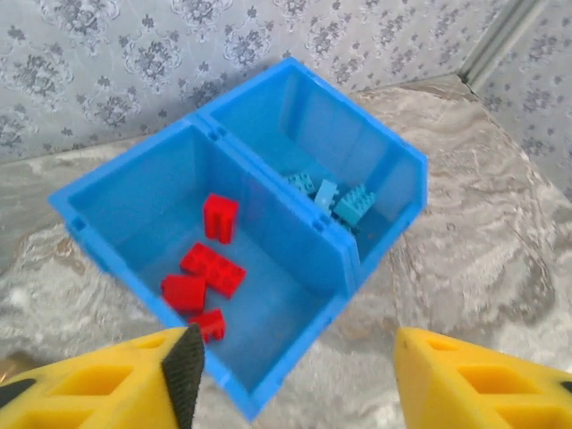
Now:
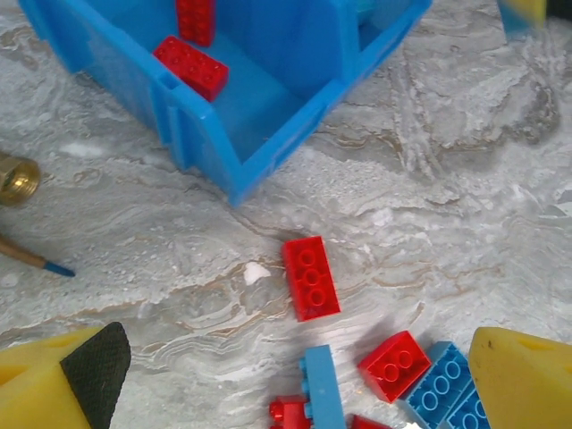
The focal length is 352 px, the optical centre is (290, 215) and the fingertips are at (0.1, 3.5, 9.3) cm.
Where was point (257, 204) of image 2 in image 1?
[268, 407]
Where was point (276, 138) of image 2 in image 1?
[286, 363]
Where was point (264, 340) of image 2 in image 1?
out of view
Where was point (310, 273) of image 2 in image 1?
out of view
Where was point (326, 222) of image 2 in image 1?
[331, 423]
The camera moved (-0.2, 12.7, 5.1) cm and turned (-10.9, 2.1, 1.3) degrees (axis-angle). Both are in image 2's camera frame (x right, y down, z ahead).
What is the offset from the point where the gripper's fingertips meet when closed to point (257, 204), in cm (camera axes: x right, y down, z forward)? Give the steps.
In image 1: (268, 407)
Lens distortion: small
With the camera's turn undone = (268, 407) rotated by (10.9, -2.1, -1.3) degrees = (261, 328)
Disparity in y = 328 - 204 = 124 px
Pixels from centre = 328 - 215 = 113 px
Depth = (focal length × move down - pixels from centre × move ahead) / disparity = (352 × 12.7 - 113 × 5.1) / 124 = (4470.4 - 576.3) / 124 = 3894.1 / 124 = 31.4 cm
Right of the camera = (x - centre x) × depth / focal length = (257 - 290) × 31.4 / 352 = -2.9 cm
Down from the camera = (y - centre y) × depth / focal length = (204 - 215) × 31.4 / 352 = -1.0 cm
Offset = (right, down, depth) - fingertips = (-2.9, -1.0, 31.4) - (0.1, 3.5, 9.3) = (-3.0, -4.5, 22.1) cm
Is that point where the fingertips would close? no
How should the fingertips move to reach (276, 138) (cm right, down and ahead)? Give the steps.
In image 1: (286, 363)
Lens distortion: small
With the camera's turn undone = (286, 363) rotated by (10.9, -2.1, -1.3) degrees = (276, 289)
Disparity in y = 289 - 138 = 151 px
Pixels from centre = 289 - 215 = 74 px
Depth = (focal length × move down - pixels from centre × move ahead) / disparity = (352 × 12.7 - 74 × 5.1) / 151 = (4470.4 - 377.4) / 151 = 4093 / 151 = 27.1 cm
Right of the camera = (x - centre x) × depth / focal length = (276 - 290) × 27.1 / 352 = -1.1 cm
Down from the camera = (y - centre y) × depth / focal length = (138 - 215) × 27.1 / 352 = -5.9 cm
Offset = (right, down, depth) - fingertips = (-1.1, -5.9, 27.1) - (0.1, 3.5, 9.3) = (-1.2, -9.4, 17.8) cm
Is that point where the fingertips would close? no
